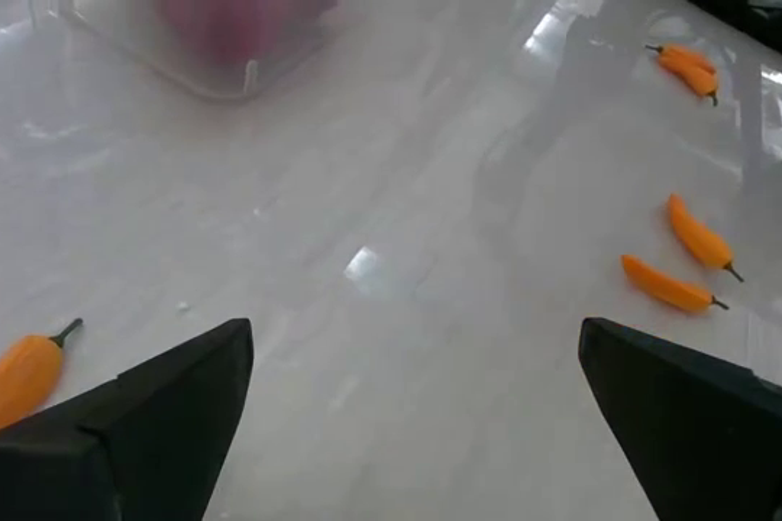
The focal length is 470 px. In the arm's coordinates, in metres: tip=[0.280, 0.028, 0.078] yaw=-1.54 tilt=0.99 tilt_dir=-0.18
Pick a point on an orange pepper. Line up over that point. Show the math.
Orange pepper: pixel (5, 384)
Going straight down, the gripper lands at: (334, 437)
Gap right in the image: about -0.108 m
Gap up in the image: about 0.005 m
Image right, in the arm's axes = (cos(yaw), sin(yaw)) = (cos(-1.54), sin(-1.54)) = (0.031, -1.000)
Image up, in the arm's axes = (-sin(yaw), cos(yaw)) = (1.000, 0.031)
Move = gap right * image right + gap up * image up = -0.108 * (0.031, -1.000) + 0.005 * (1.000, 0.031) = (0.002, 0.108) m
Goal = tip + move = (0.280, 0.028) + (0.002, 0.108) = (0.282, 0.136) m
Distance to move = sqrt(0.002^2 + 0.108^2) = 0.108 m
Lined up before the move (within 0.02 m)? 0.108 >= 0.02, so no
